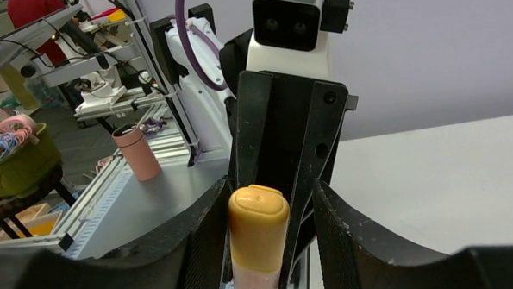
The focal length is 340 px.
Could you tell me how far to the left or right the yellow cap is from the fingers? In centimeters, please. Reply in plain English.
It's 0.3 centimetres to the left.
